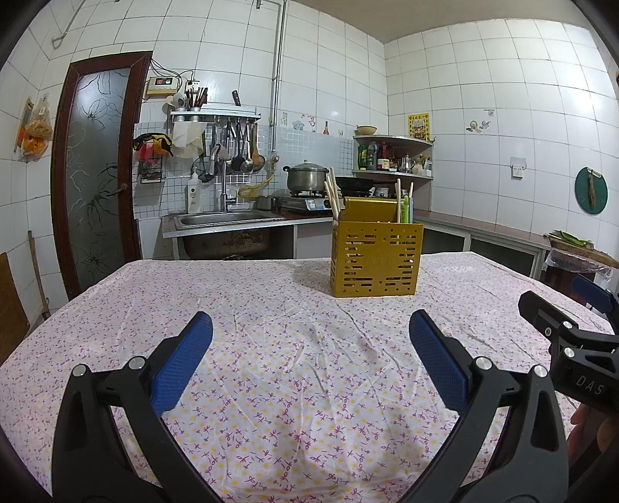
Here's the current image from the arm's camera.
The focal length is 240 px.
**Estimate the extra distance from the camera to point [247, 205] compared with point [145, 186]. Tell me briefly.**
About 38 centimetres.

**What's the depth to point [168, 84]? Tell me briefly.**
I'd estimate 100 centimetres.

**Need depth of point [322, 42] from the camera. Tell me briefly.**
153 centimetres or so.

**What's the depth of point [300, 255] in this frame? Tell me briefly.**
It's roughly 123 centimetres from the lens.

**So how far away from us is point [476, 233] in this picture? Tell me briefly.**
Depth: 117 centimetres.

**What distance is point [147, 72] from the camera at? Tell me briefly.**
I'd say 92 centimetres.

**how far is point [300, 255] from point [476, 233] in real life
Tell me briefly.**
It's about 105 centimetres.

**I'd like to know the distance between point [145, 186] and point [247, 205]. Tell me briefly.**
About 68 centimetres, straight-line.

